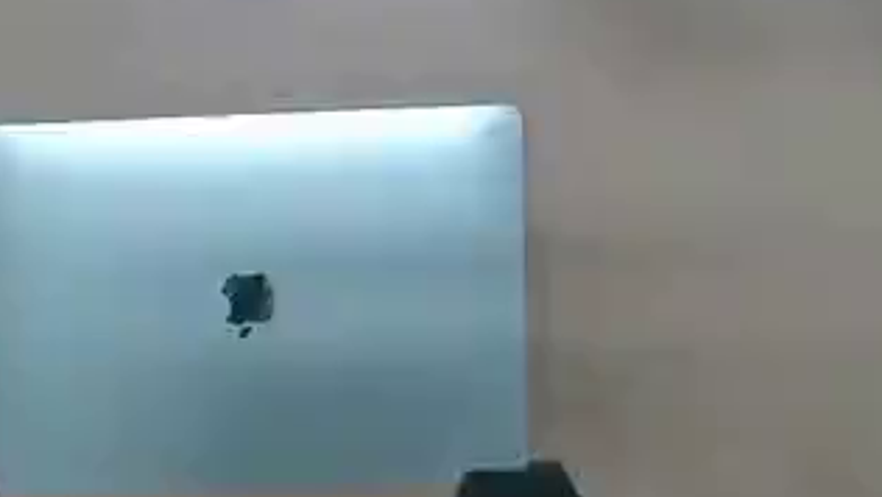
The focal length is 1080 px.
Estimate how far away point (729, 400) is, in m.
0.604
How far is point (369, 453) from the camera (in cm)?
60.7
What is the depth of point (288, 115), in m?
0.587
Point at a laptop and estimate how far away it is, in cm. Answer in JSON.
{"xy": [247, 302], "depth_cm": 59.8}
